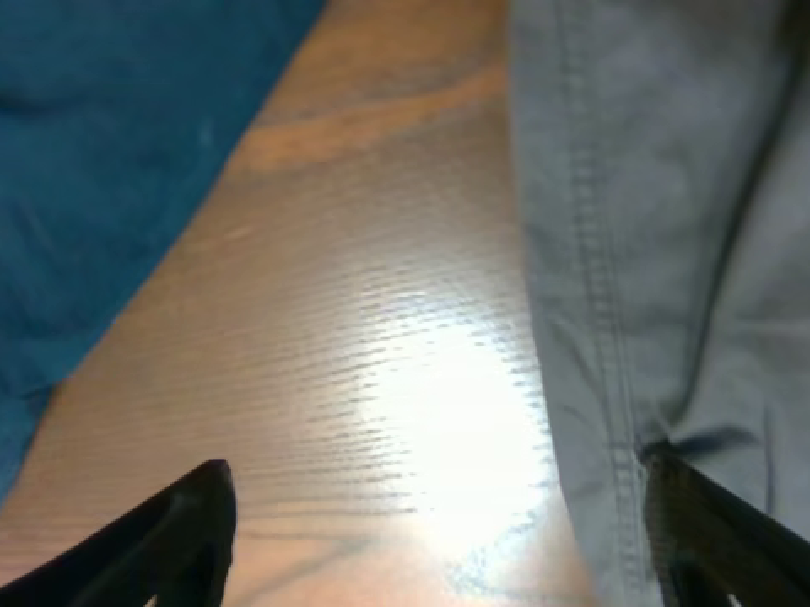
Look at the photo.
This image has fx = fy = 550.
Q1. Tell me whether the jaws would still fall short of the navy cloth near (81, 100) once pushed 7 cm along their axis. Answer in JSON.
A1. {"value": true}

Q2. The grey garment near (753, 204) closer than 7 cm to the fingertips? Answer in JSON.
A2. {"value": false}

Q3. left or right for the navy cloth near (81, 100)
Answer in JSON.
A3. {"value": "left"}

